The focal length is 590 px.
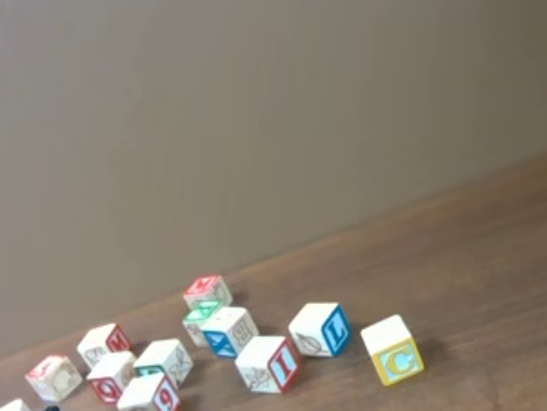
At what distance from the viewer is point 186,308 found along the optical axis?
623 millimetres

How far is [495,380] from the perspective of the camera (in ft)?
1.120

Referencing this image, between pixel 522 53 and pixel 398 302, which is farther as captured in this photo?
pixel 522 53

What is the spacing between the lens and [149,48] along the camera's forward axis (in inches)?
22.89

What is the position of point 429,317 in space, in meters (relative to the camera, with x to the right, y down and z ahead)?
(0.117, 0.084, 0.427)

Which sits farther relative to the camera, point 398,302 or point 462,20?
point 462,20

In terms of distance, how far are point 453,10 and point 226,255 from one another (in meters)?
0.345

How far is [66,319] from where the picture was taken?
27.35 inches

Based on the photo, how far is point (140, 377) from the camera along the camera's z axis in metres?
0.469

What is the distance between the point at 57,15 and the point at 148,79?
0.310 ft

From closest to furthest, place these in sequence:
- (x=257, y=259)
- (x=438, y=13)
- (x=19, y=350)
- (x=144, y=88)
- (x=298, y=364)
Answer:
(x=298, y=364) < (x=438, y=13) < (x=144, y=88) < (x=257, y=259) < (x=19, y=350)

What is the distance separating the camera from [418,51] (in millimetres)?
568

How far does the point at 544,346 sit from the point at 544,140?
0.313m

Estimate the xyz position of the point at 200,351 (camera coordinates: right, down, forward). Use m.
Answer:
(-0.062, 0.129, 0.529)

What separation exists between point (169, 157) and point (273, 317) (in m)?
0.203

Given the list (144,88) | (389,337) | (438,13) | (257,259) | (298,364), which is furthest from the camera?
(257,259)

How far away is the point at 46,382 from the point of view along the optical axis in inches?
21.79

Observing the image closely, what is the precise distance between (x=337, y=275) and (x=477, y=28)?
0.275 m

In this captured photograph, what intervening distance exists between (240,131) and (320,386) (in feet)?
0.944

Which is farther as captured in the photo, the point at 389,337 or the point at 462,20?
the point at 462,20

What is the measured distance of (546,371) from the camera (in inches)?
12.95

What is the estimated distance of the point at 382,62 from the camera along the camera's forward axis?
22.59 inches

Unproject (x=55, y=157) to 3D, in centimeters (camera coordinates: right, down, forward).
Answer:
(-21.5, -4.7, 62.6)
